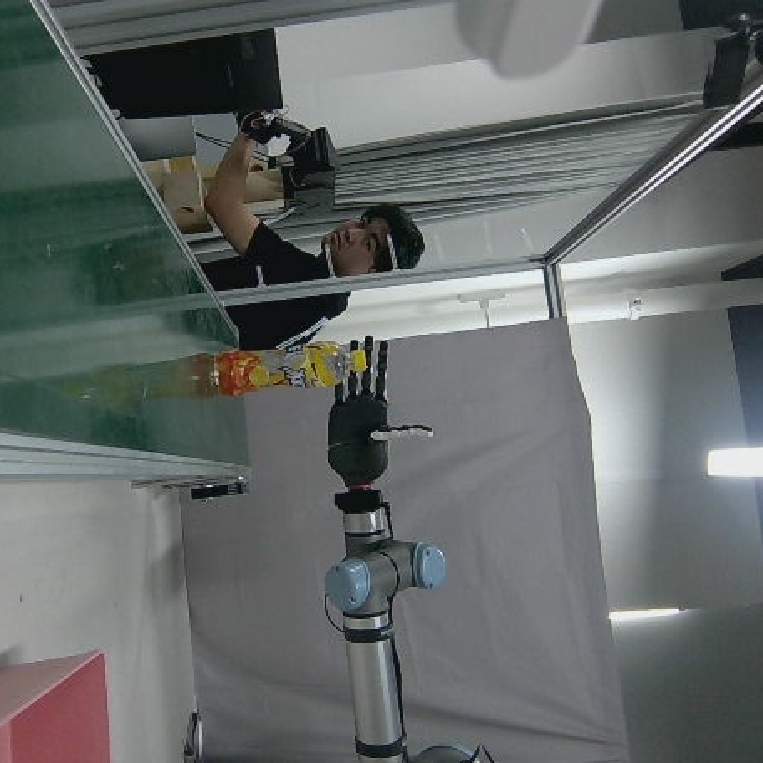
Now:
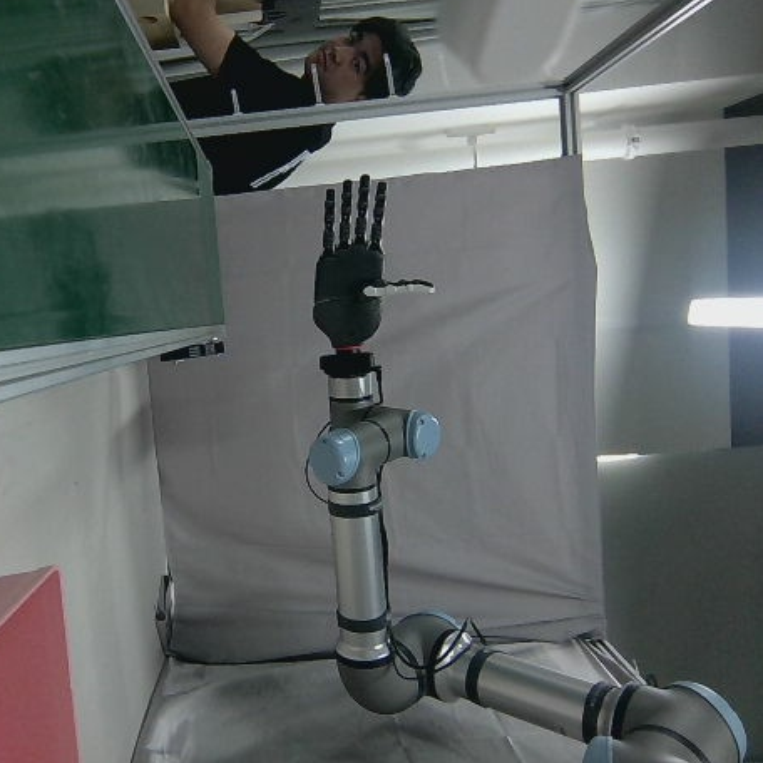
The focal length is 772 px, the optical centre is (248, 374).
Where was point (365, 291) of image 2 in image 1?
[372, 436]
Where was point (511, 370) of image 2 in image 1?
[517, 511]
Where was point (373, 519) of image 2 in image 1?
[386, 644]
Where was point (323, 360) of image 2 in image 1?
[337, 497]
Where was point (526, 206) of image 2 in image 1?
[520, 362]
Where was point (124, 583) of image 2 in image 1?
[155, 709]
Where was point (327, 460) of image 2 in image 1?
[341, 587]
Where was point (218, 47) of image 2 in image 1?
[244, 233]
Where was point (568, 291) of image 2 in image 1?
[564, 438]
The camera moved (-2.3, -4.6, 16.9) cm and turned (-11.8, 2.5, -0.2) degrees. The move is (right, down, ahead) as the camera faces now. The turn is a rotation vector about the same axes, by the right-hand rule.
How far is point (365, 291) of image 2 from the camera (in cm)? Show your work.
Match in image 1: (372, 436)
Lens distortion: small
Corrected for the turn = (372, 436) rotated by (11.8, -2.5, 0.2) degrees = (338, 277)
Shift in x = 338 − 365 = -27 px
Pixels from centre = 338 − 248 = 90 px
Depth = (focal length × move right − pixels from centre × move ahead) ÷ shift = (772 × (-2.3) − 90 × 16.9) ÷ (-27) = (-1775.6 − 1521) ÷ (-27) = -3296.6 ÷ (-27) = 122.1 cm
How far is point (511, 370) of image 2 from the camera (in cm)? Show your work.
Match in image 1: (517, 511)
Lens distortion: small
Corrected for the turn = (517, 511) rotated by (11.8, -2.5, 0.2) degrees = (476, 351)
Shift in x = 476 − 511 = -35 px
Pixels from centre = 476 − 248 = 228 px
Depth = (focal length × move right − pixels from centre × move ahead) ÷ shift = (772 × (-2.3) − 228 × 16.9) ÷ (-35) = (-1775.6 − 3853.2) ÷ (-35) = -5628.8 ÷ (-35) = 160.8 cm
